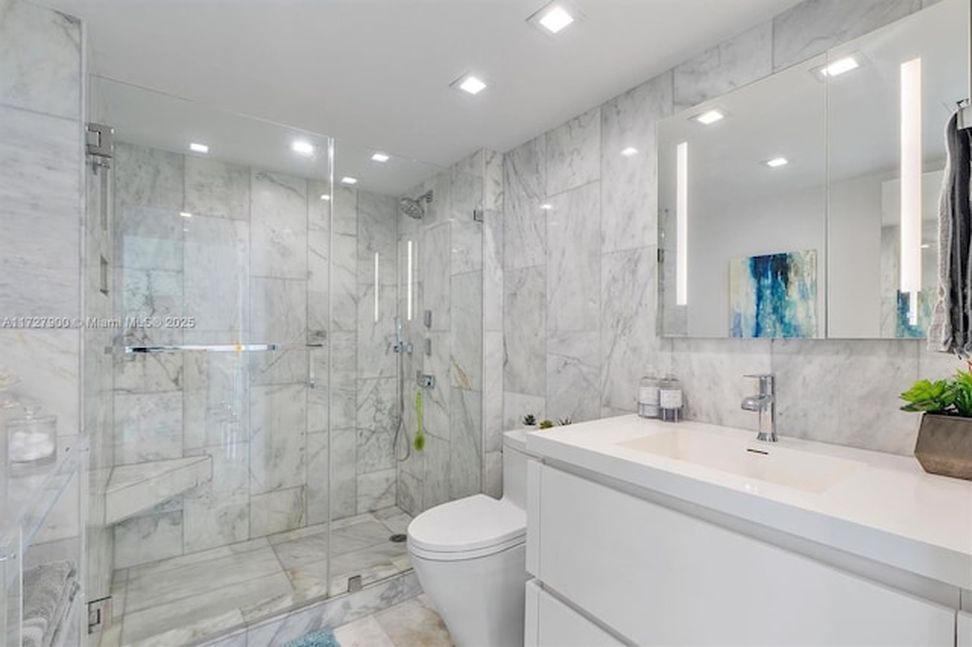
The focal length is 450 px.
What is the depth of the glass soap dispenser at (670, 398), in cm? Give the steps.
Opposite edges: (670, 375), (670, 421)
True size ≈ 16.5 cm
Apparent size = 421 - 375 = 46 px
Depth = focal length * true size / apparent size = 450 * 16.5 / 46 = 161.4 cm
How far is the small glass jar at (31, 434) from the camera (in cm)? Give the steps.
Opposite edges: (29, 406), (29, 468)
True size ≈ 16.3 cm
Apparent size = 468 - 406 = 62 px
Depth = focal length * true size / apparent size = 450 * 16.3 / 62 = 118.3 cm
